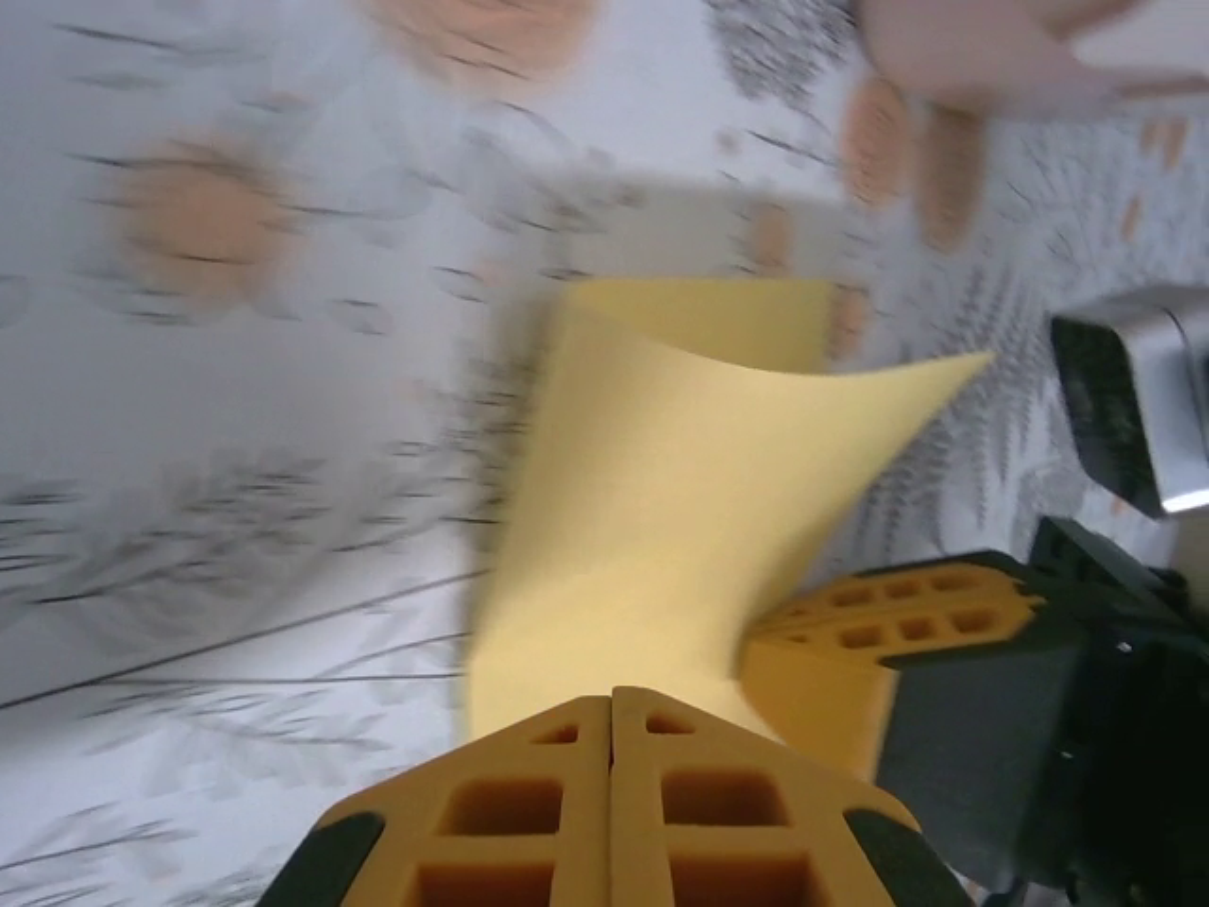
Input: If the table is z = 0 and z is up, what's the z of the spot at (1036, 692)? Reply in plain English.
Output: Its height is 6.0 cm.
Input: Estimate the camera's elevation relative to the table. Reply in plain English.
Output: The camera is at 9.2 cm.
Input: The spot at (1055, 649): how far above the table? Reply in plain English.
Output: It's 6.1 cm up.
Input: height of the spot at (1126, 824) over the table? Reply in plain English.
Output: It's 7.7 cm up.
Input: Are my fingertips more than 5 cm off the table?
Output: No.
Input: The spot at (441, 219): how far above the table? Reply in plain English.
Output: Its height is 0.0 cm.
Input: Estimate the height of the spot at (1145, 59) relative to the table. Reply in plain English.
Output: Its height is 5.2 cm.
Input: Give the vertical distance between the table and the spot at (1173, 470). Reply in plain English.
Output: It's 6.8 cm up.
